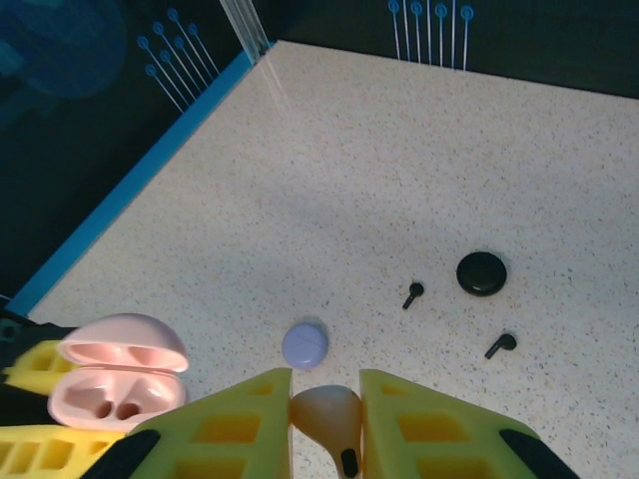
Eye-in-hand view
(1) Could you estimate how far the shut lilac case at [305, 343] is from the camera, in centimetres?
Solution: About 41.5 cm
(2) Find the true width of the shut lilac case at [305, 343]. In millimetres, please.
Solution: About 49 mm
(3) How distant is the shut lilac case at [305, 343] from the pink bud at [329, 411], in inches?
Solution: About 13.4 in
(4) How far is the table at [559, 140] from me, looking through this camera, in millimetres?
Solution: About 475 mm
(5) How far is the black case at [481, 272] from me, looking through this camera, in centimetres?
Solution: About 40.1 cm
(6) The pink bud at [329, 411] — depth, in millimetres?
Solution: About 81 mm
